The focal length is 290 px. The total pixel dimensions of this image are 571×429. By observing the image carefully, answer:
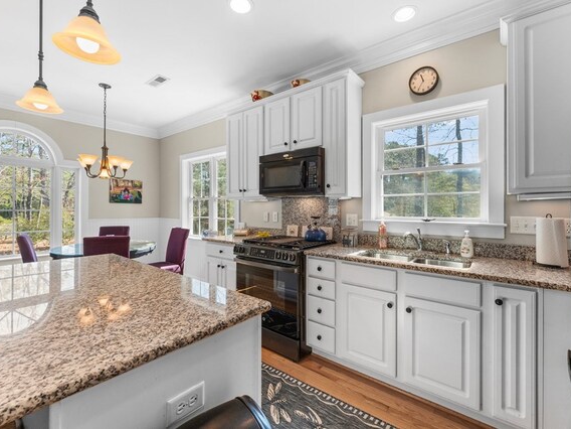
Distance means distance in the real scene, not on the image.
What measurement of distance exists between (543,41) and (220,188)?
382 centimetres

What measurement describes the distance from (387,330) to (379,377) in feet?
1.31

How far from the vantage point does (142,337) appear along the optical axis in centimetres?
77

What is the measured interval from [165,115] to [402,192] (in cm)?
380

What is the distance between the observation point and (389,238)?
2628 mm

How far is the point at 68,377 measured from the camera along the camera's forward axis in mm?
601

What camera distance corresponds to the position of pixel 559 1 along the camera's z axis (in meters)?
1.73

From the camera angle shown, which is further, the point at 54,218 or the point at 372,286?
the point at 54,218

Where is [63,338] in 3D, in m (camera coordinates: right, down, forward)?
(-0.57, 0.32, 0.77)

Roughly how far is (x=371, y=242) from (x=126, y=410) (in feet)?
7.73

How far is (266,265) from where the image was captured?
2.66 m

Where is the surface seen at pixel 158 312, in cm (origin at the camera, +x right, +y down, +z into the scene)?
(-41, 31, 95)

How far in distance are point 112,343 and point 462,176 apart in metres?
2.57

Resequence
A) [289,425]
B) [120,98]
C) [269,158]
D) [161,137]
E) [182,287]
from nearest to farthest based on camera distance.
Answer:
[182,287]
[289,425]
[269,158]
[120,98]
[161,137]

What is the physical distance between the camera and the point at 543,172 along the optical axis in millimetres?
1684

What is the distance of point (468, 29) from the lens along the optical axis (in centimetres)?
222

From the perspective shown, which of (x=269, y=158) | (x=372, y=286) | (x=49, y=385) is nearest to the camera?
(x=49, y=385)

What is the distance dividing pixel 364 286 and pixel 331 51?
2155mm

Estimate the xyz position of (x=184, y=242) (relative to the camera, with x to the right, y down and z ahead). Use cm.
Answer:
(-132, 36, 389)

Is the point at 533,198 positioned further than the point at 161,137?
No

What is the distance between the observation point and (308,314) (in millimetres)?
2497

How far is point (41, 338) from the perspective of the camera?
772mm

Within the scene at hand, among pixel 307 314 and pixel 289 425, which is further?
pixel 307 314
